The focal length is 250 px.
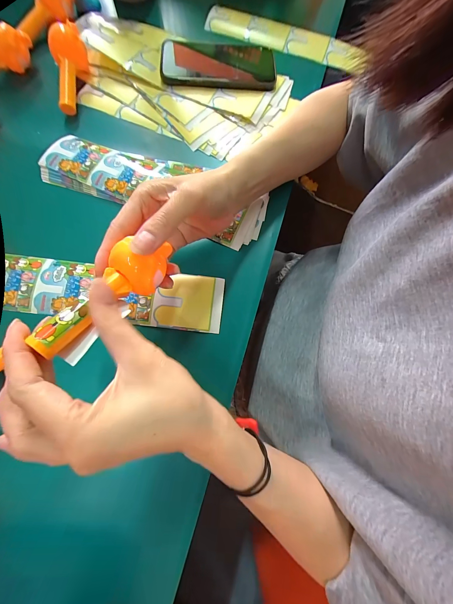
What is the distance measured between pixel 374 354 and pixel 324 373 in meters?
0.058

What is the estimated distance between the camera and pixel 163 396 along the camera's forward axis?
0.156 m

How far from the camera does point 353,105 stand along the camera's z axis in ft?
0.934

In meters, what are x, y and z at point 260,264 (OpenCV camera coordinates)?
(0.040, -0.043, 0.296)

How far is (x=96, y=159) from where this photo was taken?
0.313m

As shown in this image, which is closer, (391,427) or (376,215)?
(391,427)

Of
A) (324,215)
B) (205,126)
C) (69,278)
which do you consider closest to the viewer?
(69,278)

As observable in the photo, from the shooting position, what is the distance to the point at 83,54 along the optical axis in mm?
354

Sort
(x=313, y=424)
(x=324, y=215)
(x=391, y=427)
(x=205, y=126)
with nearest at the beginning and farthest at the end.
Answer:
(x=391, y=427)
(x=313, y=424)
(x=205, y=126)
(x=324, y=215)

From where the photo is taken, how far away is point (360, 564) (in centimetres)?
18.4

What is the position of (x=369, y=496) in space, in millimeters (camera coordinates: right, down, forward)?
(106, 144, 188)

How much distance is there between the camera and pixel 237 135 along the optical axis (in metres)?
0.336

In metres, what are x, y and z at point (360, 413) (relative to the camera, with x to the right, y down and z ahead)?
(0.106, 0.088, 0.201)

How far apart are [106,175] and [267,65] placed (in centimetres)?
40.6

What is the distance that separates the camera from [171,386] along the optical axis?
0.162 metres

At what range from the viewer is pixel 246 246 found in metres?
0.301

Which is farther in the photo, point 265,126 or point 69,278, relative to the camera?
point 265,126

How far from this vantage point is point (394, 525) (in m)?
0.161

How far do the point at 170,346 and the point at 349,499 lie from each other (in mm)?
197

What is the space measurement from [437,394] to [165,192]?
0.808 feet

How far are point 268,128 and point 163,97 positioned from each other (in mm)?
152

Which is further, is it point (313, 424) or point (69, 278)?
point (313, 424)

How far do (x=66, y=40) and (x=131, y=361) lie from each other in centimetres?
44.6
